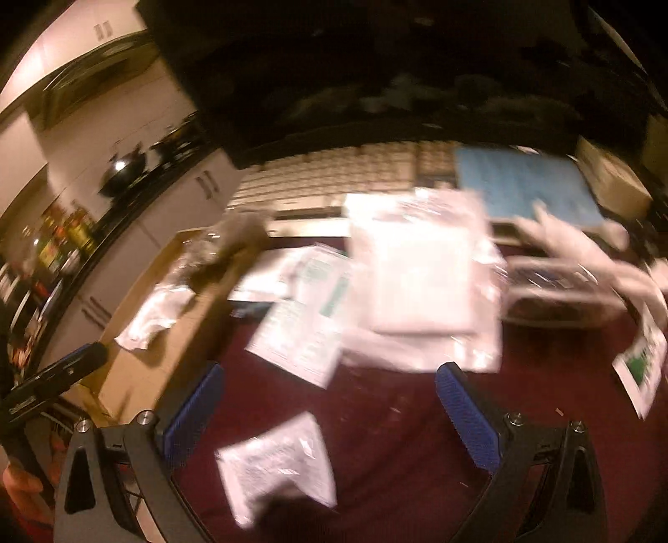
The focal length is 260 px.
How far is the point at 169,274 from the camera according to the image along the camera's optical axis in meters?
0.271

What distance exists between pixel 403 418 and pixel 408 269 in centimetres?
10.2

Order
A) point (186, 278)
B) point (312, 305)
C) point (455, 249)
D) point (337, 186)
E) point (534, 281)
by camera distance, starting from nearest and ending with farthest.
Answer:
point (534, 281)
point (455, 249)
point (312, 305)
point (186, 278)
point (337, 186)

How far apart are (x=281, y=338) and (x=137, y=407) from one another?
0.203m

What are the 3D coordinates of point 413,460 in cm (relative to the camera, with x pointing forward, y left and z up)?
(12.7, -5.2, -10.8)

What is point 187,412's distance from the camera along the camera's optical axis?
0.071 m

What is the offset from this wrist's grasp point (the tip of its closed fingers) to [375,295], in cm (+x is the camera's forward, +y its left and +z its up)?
(4.8, -3.1, 3.1)

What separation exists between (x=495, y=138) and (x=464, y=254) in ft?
0.722

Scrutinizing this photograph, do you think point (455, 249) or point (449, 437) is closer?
point (449, 437)

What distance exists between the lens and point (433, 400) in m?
0.149

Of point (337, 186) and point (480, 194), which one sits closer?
point (480, 194)

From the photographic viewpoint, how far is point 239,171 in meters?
1.241

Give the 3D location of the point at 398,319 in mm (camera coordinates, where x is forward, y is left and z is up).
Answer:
(170, -46, -22)

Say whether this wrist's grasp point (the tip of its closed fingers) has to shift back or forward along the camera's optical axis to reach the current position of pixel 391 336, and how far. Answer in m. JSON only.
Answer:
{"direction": "forward", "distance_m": 0.044}

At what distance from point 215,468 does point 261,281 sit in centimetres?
17.7

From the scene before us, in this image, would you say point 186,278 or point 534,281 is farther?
point 186,278

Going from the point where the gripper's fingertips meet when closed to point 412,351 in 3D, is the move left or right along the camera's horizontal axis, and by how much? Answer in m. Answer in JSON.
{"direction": "right", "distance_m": 0.056}

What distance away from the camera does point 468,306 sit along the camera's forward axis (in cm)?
15.9

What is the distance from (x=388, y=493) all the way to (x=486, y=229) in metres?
0.199

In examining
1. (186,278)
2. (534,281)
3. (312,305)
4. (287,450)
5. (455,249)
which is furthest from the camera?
(186,278)

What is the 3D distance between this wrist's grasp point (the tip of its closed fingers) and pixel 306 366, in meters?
0.061

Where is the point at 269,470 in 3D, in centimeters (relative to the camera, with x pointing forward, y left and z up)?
(13.7, 4.1, -12.3)

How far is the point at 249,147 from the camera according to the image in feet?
1.261

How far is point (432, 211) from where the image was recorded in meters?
0.181

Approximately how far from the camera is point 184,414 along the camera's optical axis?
0.225 feet

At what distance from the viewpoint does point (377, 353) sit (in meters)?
0.175

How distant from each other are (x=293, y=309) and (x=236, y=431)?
11.3 centimetres
